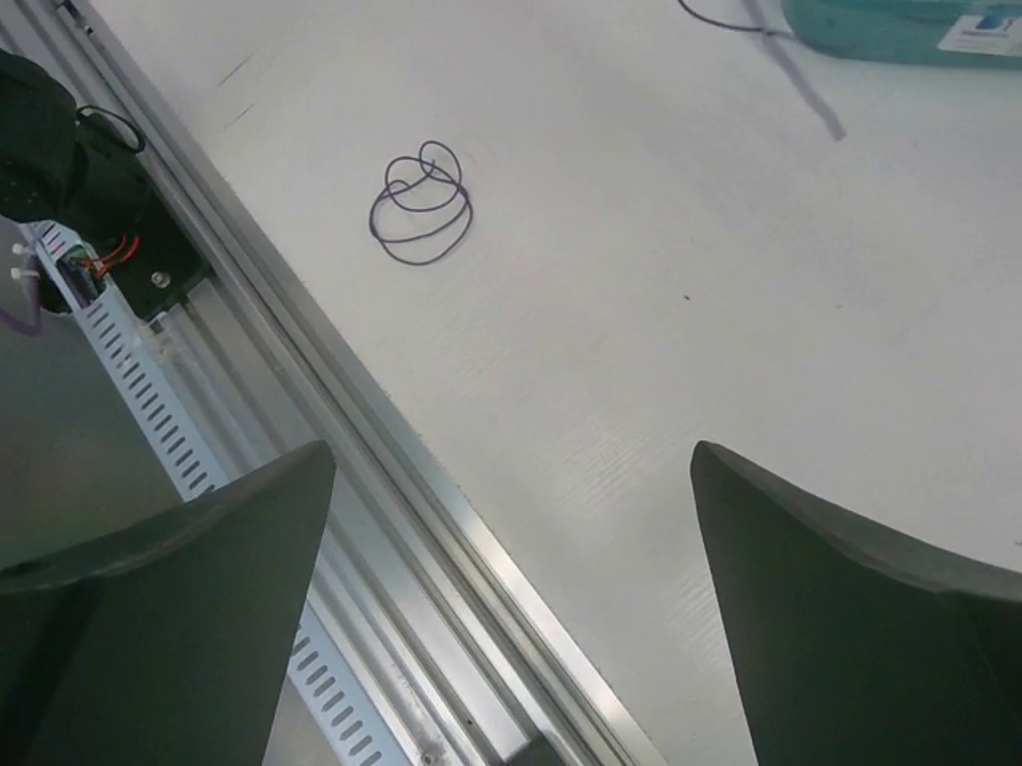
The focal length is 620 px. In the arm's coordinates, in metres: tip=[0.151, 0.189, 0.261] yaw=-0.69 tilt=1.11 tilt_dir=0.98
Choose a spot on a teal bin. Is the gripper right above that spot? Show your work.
Teal bin: at (942, 32)
Going straight down, the gripper lands at: (590, 503)
Offset right in the image: about 0.217 m
Offset up in the image: about 0.268 m
Image right, in the arm's axes = (cos(yaw), sin(yaw)) = (cos(-0.69), sin(-0.69)) = (0.771, -0.637)
Image up, in the arm's axes = (-sin(yaw), cos(yaw)) = (0.637, 0.771)
Move = offset right * image right + offset up * image up = 0.217 * (0.771, -0.637) + 0.268 * (0.637, 0.771) = (0.338, 0.068) m
Target = tip + move = (0.151, 0.189) + (0.338, 0.068) = (0.489, 0.257) m
Distance to move = sqrt(0.338^2 + 0.068^2) = 0.345 m
Lined up (within 0.02 m)? 0.345 >= 0.02, so no
